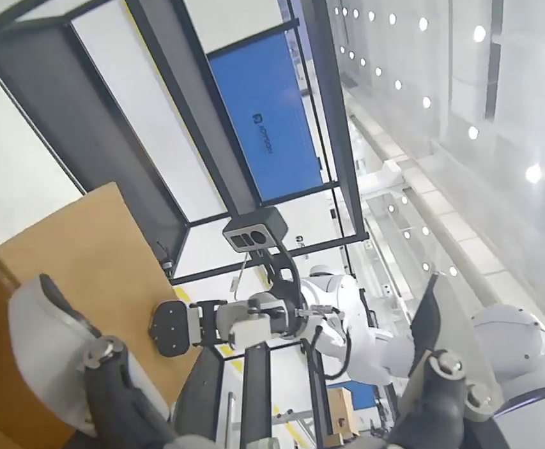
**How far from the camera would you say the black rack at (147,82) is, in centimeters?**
237.4 cm

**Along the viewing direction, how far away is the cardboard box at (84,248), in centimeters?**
22.9 cm

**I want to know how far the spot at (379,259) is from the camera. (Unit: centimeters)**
534.8 cm

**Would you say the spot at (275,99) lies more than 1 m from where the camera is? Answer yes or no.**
yes

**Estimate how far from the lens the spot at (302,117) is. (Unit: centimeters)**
290.3 cm

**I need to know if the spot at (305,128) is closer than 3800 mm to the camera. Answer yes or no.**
yes

